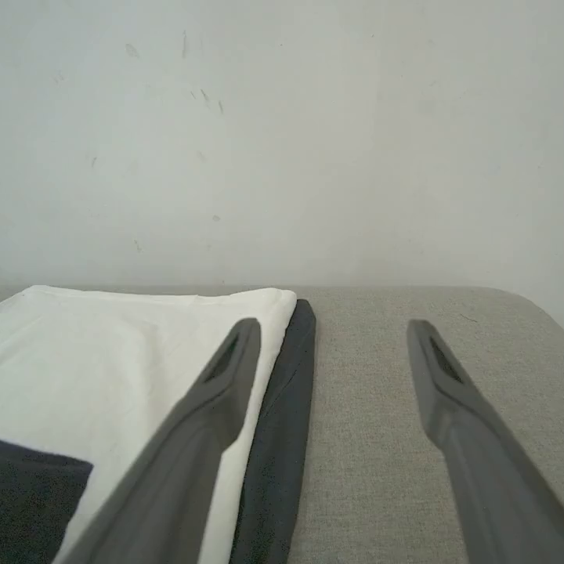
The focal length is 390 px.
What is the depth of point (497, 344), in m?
0.394
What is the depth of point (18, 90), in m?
0.460
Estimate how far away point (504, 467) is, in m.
0.068
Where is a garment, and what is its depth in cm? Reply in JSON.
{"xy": [272, 479], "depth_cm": 24.5}
